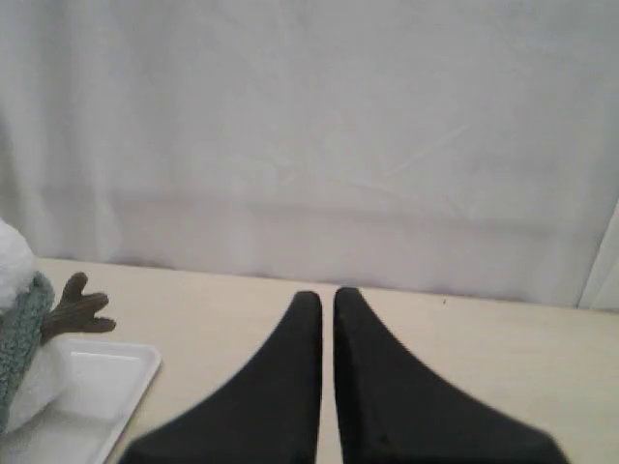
From where the camera stands, is the scarf seen at (20, 339) or the point at (411, 396) closer?
the point at (411, 396)
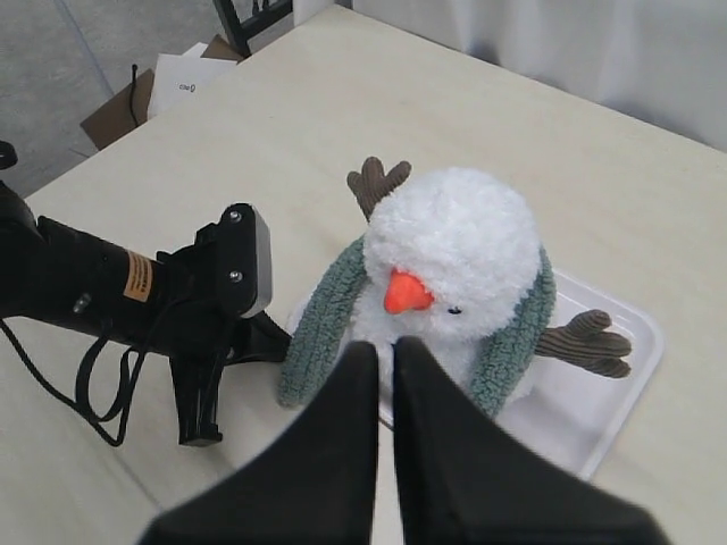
From where the camera stands, is the snowman seen at (454, 243) or the tray seen at (624, 397) closer?
the snowman
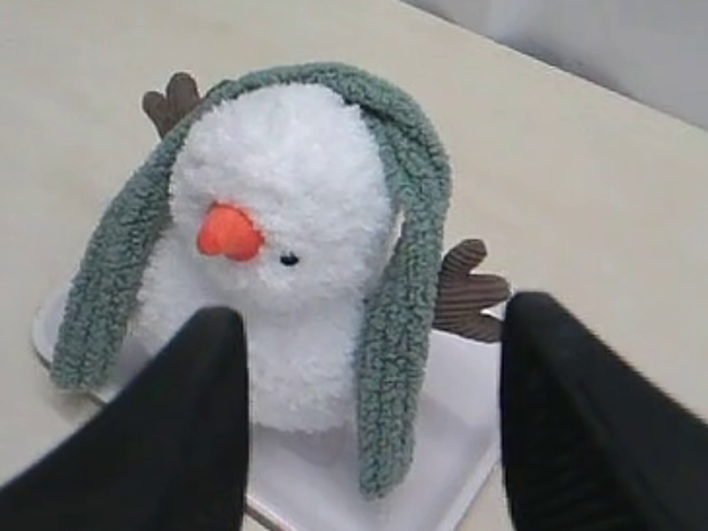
From where the camera stands, is the snowman seen at (279, 212) or the point at (417, 504) closer?
the snowman seen at (279, 212)
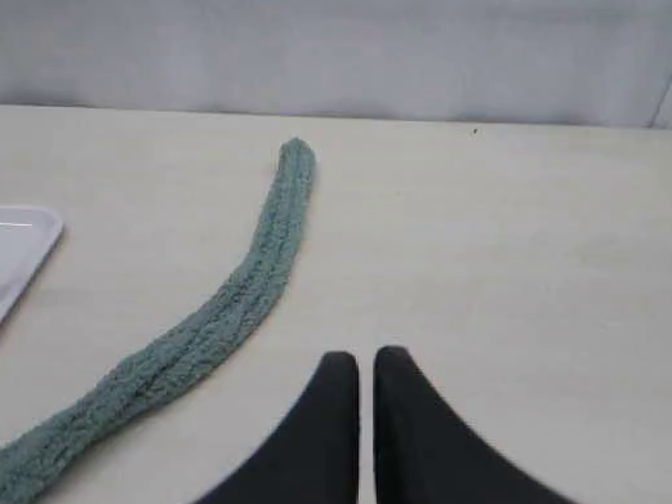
From where the camera stands, is the point at (320, 468) or the scarf seen at (213, 325) closer?
the point at (320, 468)
